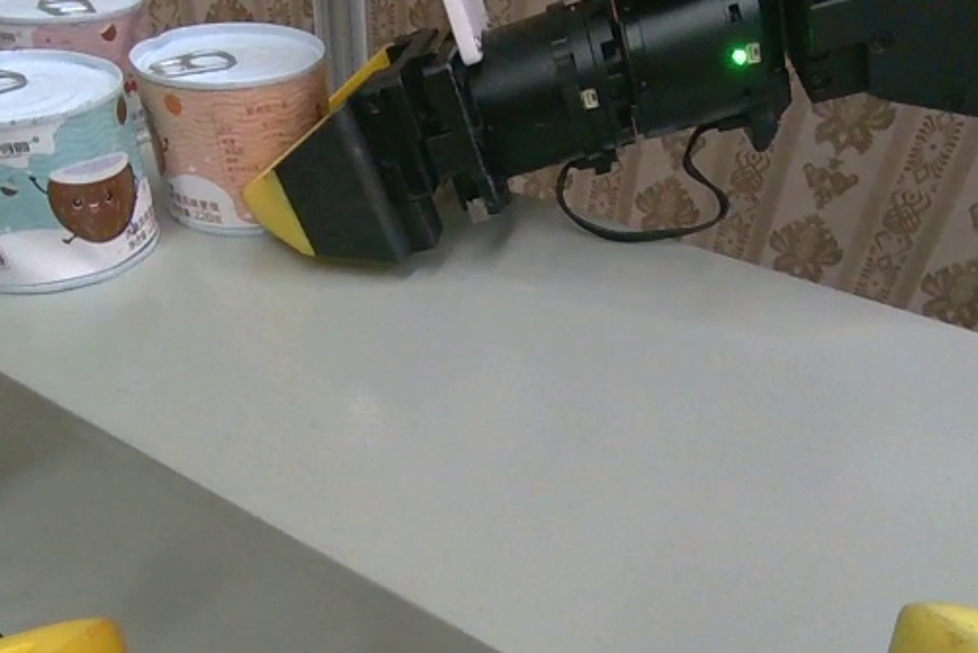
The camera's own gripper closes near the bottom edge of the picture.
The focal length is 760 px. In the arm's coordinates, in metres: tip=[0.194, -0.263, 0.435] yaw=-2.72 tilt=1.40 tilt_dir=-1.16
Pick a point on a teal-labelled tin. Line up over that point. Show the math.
Teal-labelled tin: pixel (16, 141)
Going straight down, the gripper lands: below the picture
Error right in the picture ~ -0.153 m
Error up in the picture ~ 0.182 m
Picture right, in the arm's axes = (cos(yaw), sin(yaw)) = (cos(-2.72), sin(-2.72)) = (-0.912, -0.409)
Picture up, in the arm's axes = (-sin(yaw), cos(yaw)) = (0.409, -0.912)
Move = error right * picture right + error up * picture up = -0.153 * (-0.912, -0.409) + 0.182 * (0.409, -0.912) = (0.214, -0.103) m
New position = tip + move = (0.194, -0.263) + (0.214, -0.103) = (0.408, -0.366) m
Distance to move = sqrt(0.214**2 + (-0.103)**2) = 0.237 m
Lined up already (within 0.02 m)? 0.237 >= 0.02, so no
